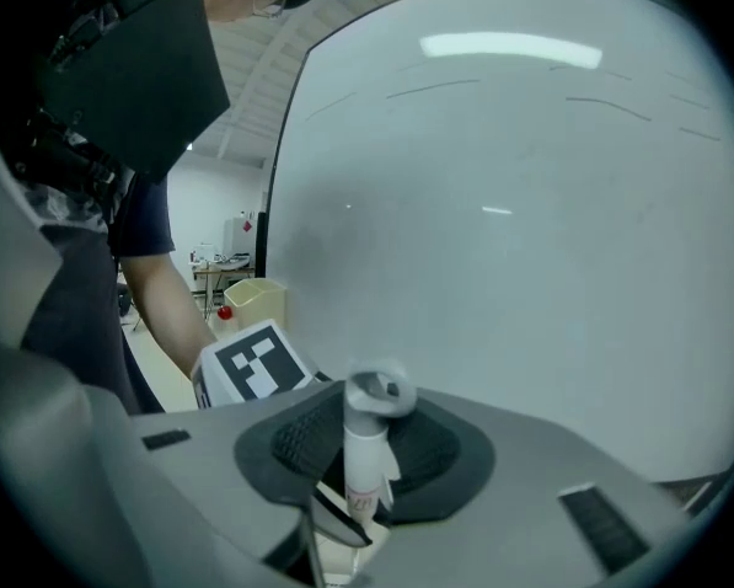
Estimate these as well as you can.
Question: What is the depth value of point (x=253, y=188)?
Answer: The depth of point (x=253, y=188) is 3.16 meters.

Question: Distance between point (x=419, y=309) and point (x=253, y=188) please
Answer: Straight-line distance, point (x=419, y=309) to point (x=253, y=188): 4.40 meters.

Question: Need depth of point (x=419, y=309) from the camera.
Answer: The distance between the lens and point (x=419, y=309) is 0.20 meters.

